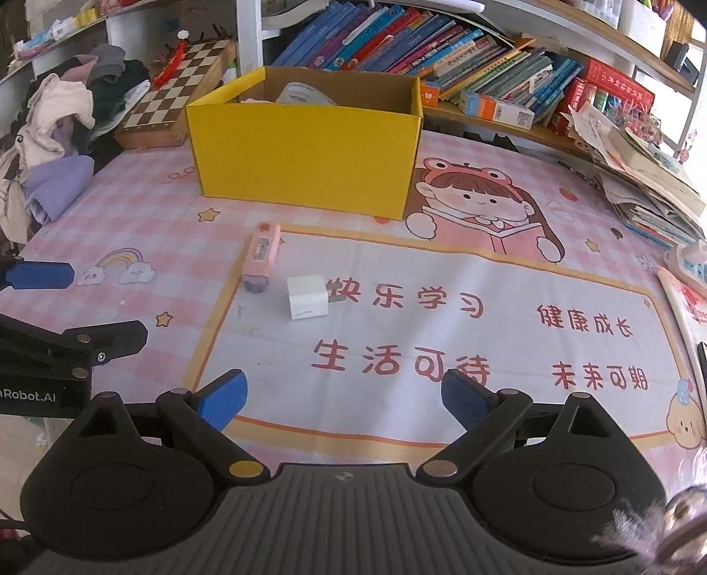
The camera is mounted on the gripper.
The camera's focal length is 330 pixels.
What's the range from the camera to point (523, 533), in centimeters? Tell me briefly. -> Around 3.6 cm.
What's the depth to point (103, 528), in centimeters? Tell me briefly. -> Depth: 3.2 cm.
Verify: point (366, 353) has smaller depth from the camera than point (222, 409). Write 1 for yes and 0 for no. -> 0
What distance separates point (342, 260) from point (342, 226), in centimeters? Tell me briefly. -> About 5.0 cm apart.
